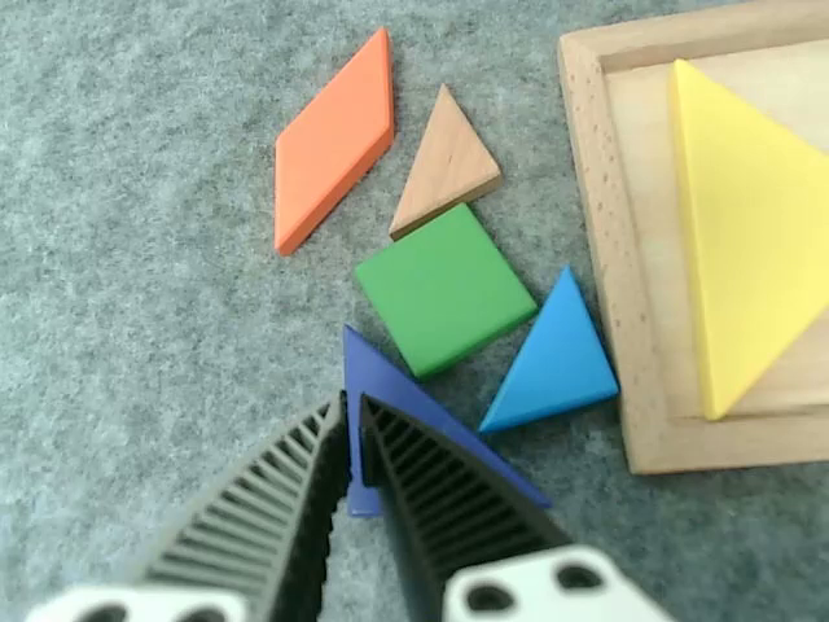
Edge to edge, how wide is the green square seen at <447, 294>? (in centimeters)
about 3.4 centimeters
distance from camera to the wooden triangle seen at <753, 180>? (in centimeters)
about 13.8 centimeters
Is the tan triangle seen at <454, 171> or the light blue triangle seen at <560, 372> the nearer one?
the light blue triangle
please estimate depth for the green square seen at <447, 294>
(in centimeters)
about 14.9 centimeters
